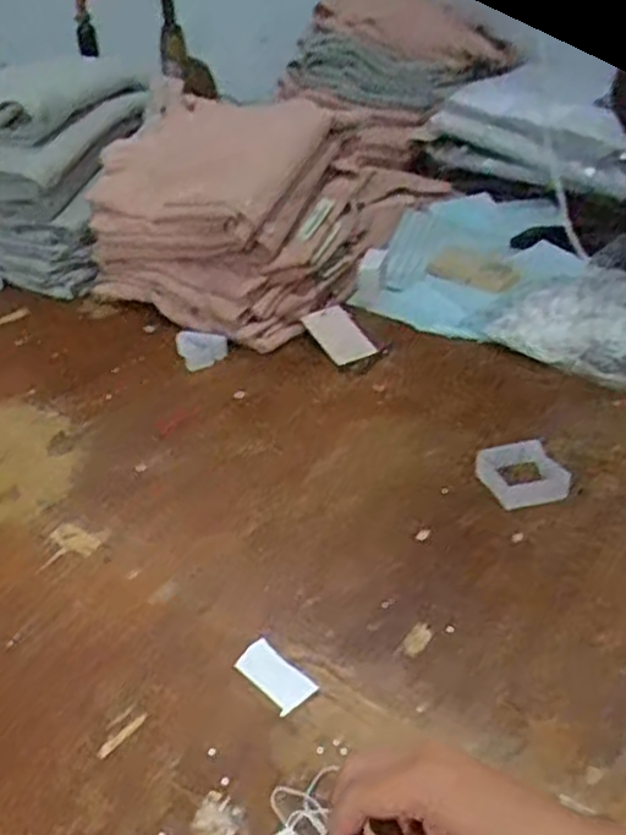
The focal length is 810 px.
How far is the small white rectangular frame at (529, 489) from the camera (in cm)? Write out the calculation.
Edges: (481, 482), (563, 467)
Physical size ≈ 7.0 cm
Size in the image = sqrt((563 - 481)^2 + (482 - 467)^2) = 83 px
Depth = focal length * physical size / size in the image = 810 * 7.0 / 83 = 68.3 cm
